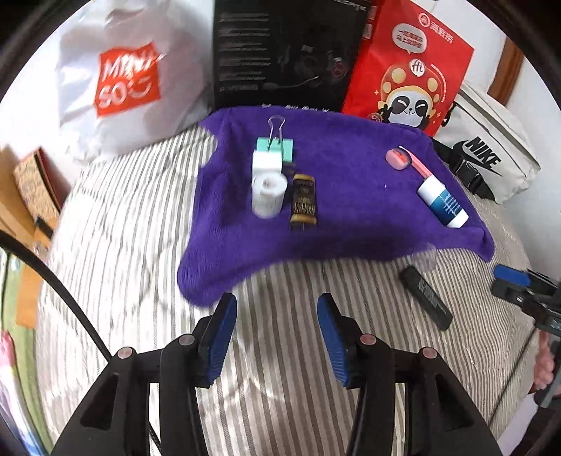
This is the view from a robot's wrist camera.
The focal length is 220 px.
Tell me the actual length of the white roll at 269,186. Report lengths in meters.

Roughly 0.041 m

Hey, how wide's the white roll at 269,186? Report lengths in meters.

Roughly 0.026 m

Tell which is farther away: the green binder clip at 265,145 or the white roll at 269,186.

The green binder clip

